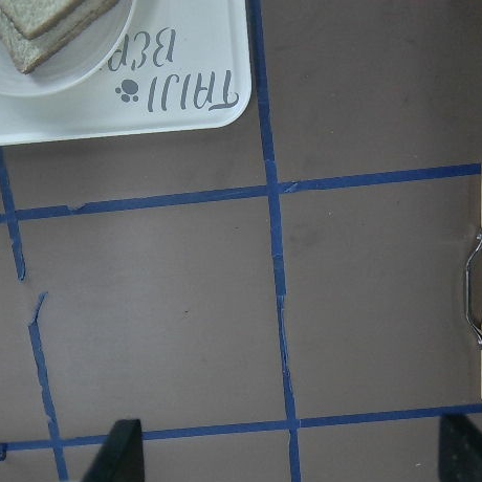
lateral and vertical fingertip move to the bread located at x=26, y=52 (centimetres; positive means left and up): [19.9, 20.0]
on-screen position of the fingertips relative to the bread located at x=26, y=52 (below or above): below
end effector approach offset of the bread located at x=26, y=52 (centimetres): 25.9
